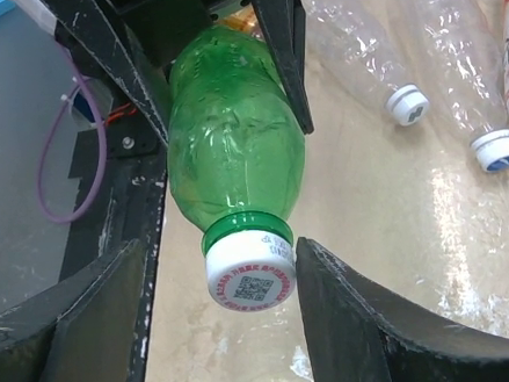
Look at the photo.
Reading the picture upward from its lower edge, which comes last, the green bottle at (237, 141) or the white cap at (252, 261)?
the green bottle
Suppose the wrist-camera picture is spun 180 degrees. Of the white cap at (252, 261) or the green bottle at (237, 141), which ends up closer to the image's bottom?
the green bottle
